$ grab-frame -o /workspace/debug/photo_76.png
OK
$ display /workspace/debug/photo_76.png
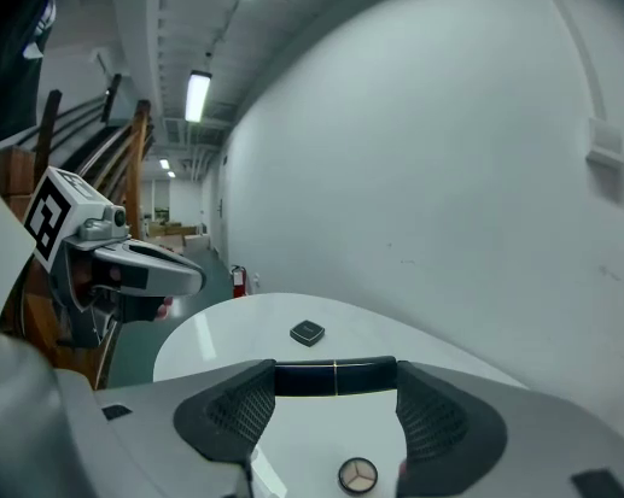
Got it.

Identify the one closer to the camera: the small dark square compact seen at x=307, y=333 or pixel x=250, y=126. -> the small dark square compact seen at x=307, y=333
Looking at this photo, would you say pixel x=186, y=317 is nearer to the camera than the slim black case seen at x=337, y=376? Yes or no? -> no
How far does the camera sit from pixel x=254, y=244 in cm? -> 169 centimetres
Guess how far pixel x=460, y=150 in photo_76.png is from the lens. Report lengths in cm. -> 37 centimetres
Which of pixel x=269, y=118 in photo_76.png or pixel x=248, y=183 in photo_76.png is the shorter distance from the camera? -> pixel x=269, y=118 in photo_76.png
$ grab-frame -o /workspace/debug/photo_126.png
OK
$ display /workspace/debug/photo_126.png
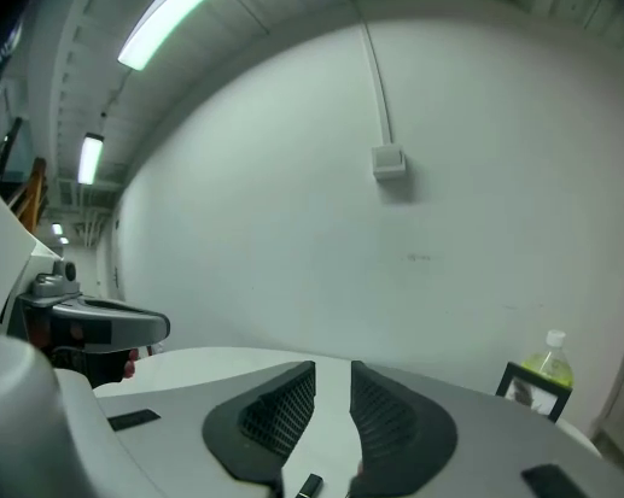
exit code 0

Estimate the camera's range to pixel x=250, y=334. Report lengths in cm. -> 70 centimetres
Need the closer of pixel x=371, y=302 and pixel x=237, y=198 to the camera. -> pixel x=371, y=302
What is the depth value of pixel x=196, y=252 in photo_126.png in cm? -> 91 centimetres
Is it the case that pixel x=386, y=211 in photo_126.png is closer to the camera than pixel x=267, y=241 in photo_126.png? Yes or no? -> yes
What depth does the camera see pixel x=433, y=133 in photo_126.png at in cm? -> 44 centimetres
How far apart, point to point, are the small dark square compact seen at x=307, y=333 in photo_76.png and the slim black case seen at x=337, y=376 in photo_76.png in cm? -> 34 centimetres
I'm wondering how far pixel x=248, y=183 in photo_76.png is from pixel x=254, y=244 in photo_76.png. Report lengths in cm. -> 64 centimetres
